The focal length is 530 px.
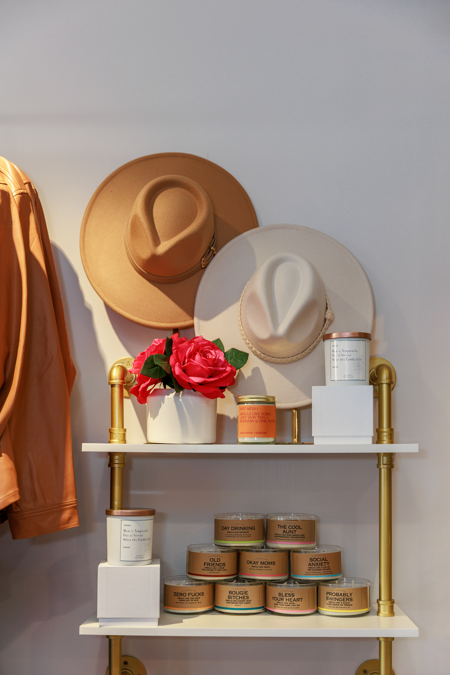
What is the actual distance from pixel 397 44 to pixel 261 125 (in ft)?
1.36

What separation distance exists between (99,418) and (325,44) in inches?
44.1

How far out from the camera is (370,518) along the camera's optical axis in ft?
4.08

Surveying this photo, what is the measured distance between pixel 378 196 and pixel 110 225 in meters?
0.68

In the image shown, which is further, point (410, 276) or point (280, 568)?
point (410, 276)

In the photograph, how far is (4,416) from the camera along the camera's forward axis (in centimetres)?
103

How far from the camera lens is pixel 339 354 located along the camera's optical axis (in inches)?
42.6

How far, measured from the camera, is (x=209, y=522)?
125cm

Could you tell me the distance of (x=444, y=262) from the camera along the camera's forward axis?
1.32 meters

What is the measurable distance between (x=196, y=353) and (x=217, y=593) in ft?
1.66

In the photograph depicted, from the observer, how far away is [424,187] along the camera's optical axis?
1.34 metres

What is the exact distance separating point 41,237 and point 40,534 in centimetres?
65

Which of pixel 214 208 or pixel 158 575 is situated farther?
pixel 214 208

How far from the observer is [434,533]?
1.24 meters

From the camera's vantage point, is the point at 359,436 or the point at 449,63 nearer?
the point at 359,436

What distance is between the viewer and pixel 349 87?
54.0 inches

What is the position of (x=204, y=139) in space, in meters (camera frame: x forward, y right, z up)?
(1.37, -0.05, 0.51)

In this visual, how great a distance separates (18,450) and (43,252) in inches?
17.4

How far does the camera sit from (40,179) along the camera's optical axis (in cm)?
136

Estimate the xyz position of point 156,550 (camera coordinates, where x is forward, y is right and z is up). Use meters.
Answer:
(1.25, -0.16, -0.50)

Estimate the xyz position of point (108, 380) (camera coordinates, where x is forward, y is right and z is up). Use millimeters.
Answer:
(1205, -264, -98)
